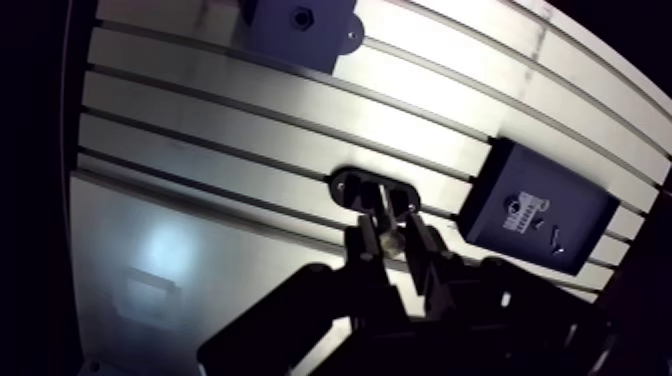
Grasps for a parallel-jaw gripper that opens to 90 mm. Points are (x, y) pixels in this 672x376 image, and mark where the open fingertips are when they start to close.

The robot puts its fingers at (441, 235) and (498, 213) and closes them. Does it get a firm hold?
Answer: Yes

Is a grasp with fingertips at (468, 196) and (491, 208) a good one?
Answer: Yes

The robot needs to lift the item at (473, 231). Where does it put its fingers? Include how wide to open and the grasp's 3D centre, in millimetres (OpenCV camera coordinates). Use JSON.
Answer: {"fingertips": [[471, 167], [499, 212]], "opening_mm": 72, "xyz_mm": [185, -1, 404]}

